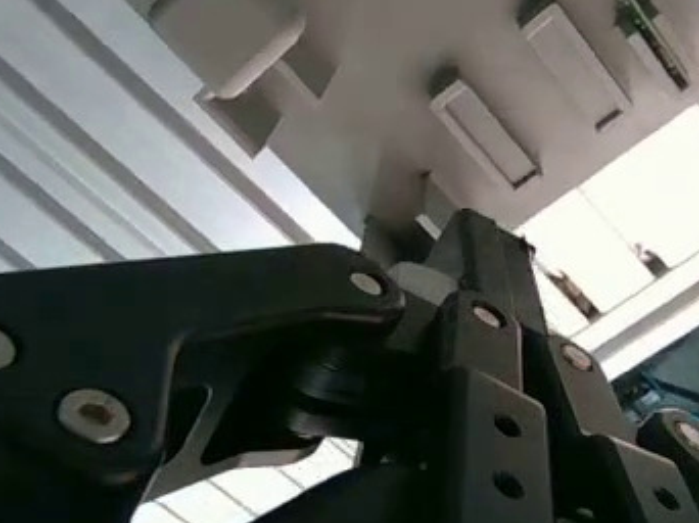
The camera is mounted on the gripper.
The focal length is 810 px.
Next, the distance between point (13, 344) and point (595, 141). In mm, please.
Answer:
304
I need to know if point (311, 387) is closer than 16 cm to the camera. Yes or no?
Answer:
Yes.
